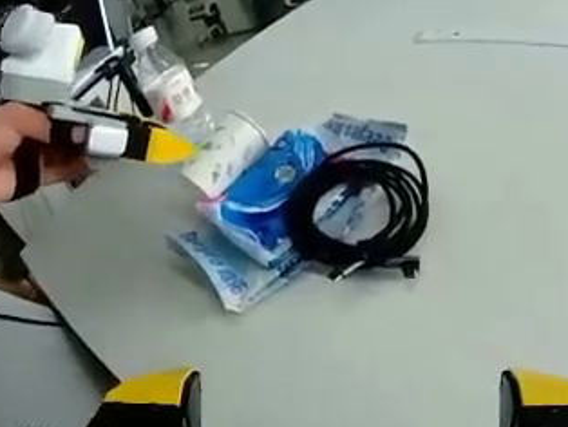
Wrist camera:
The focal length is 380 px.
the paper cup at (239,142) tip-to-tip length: 8.2cm
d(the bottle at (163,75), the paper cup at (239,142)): 13.4cm
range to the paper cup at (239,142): 34.8cm
